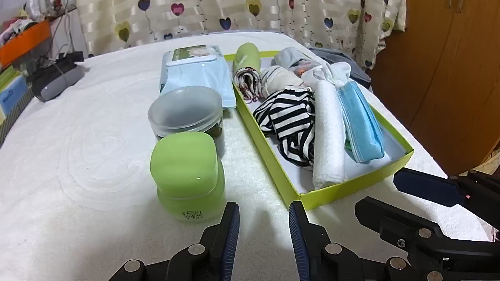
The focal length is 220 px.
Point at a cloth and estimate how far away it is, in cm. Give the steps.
Location: (287, 115)
Edge pixels: (282, 156), (284, 88)
Span in the image = √((284 - 282)² + (156 - 88)²) = 68 px
Real span ≈ 6.8 cm
Depth = focal length × real span / span in the image = 220 × 6.8 / 68 = 22.0 cm
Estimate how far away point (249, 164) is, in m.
0.213
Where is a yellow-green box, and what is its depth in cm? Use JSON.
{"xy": [312, 199], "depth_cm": 16.4}
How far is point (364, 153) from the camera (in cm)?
20.4
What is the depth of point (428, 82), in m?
0.698
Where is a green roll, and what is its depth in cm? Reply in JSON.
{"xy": [248, 56], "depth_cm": 27.0}
